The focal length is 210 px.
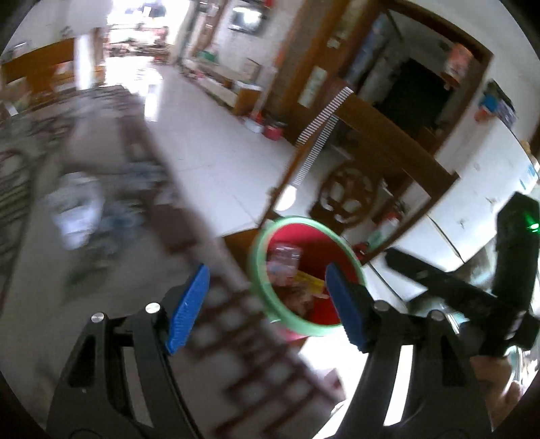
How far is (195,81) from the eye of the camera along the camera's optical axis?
2.70 metres

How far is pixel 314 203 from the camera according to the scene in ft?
1.99

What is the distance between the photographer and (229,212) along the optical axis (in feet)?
4.20

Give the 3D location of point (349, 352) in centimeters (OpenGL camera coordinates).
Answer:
(42.3, -73.5, -84.6)

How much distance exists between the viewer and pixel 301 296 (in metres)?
0.44

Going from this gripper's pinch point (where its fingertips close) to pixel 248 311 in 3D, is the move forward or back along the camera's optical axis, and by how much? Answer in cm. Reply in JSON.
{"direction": "forward", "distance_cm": 6.2}

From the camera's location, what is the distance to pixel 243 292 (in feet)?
0.68

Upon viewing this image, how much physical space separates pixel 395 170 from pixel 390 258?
417 mm

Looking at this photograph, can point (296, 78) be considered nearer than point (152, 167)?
No

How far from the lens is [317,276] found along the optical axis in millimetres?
490

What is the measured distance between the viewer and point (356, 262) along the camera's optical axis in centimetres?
41.7

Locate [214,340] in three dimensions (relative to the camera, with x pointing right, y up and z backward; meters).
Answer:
(-0.050, -0.118, -0.161)

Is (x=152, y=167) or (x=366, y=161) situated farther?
(x=366, y=161)

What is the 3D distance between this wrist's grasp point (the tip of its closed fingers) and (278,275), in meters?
0.30

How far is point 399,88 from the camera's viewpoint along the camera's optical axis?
253.9cm

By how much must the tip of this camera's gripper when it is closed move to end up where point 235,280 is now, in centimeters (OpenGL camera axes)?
(-3.5, -3.8, -8.2)

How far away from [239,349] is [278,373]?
45 mm

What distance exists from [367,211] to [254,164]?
134.0cm

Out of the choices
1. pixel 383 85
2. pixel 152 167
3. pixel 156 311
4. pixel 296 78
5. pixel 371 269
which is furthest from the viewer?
pixel 383 85

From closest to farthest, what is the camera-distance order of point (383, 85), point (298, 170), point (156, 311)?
point (156, 311)
point (298, 170)
point (383, 85)

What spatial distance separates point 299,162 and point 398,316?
1.824ft

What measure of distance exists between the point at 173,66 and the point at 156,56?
1.729 feet

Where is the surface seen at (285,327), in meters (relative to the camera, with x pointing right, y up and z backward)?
(0.025, -0.171, -0.276)

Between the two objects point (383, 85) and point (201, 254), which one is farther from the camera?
point (383, 85)

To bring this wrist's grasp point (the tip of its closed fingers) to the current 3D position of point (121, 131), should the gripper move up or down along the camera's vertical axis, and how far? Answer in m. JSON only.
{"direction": "up", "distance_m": 0.187}

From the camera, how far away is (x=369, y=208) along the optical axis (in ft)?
1.71

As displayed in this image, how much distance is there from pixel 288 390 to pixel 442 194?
0.52m
